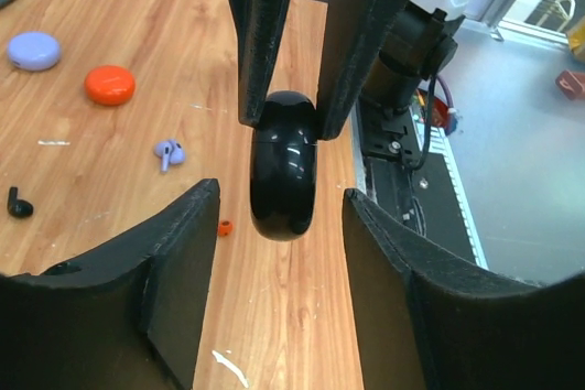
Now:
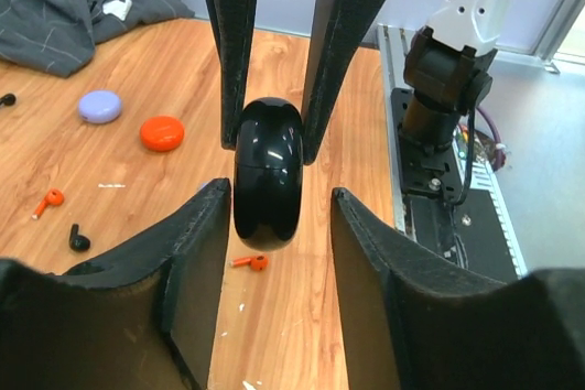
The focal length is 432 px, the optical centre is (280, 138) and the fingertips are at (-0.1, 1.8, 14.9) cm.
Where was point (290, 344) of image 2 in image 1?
[258, 310]
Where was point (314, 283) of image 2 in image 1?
[280, 248]
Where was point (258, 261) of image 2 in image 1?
[223, 226]
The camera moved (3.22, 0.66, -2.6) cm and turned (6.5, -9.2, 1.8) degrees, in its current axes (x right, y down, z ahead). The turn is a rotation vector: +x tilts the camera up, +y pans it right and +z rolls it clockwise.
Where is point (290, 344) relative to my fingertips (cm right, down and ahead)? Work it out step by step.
Match in image 1: (258, 310)
Lens distortion: small
With the camera's turn undone = (258, 310) rotated by (-6.5, 9.2, -1.8) degrees = (335, 371)
Shift in x = 335 - 290 = 45 px
Pixels from centre = 335 - 280 = 55 px
Depth = (focal length * move right - pixels from centre * move ahead) / shift = (432 * 3.22 - 55 * (-2.6)) / 45 = (1391.04 - (-143)) / 45 = 1534.04 / 45 = 34.1 cm
Right of the camera = (x - centre x) * depth / focal length = (290 - 280) * 34.1 / 432 = 0.8 cm
Down from the camera = (y - centre y) * depth / focal length = (344 - 138) * 34.1 / 432 = 16.3 cm
Offset = (right, down, depth) - fingertips = (0.8, 16.3, 34.1) - (-0.1, 1.8, 14.9) = (0.9, 14.5, 19.2) cm
Between the fingers? no
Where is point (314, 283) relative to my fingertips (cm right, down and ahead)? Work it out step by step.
Match in image 1: (280, 248)
Lens distortion: small
With the camera's turn undone = (280, 248) rotated by (-6.5, 9.2, -1.8) degrees = (356, 303)
Shift in x = 356 - 314 = 42 px
Pixels from centre = 356 - 280 = 76 px
Depth = (focal length * move right - pixels from centre * move ahead) / shift = (432 * 3.22 - 76 * (-2.6)) / 42 = (1391.04 - (-197.6)) / 42 = 1588.64 / 42 = 37.8 cm
Right of the camera = (x - centre x) * depth / focal length = (314 - 280) * 37.8 / 432 = 3.0 cm
Down from the camera = (y - centre y) * depth / focal length = (283 - 138) * 37.8 / 432 = 12.7 cm
Offset = (right, down, depth) - fingertips = (3.0, 12.7, 37.8) - (-0.1, 1.8, 14.9) = (3.1, 10.9, 22.9) cm
Between the fingers? no
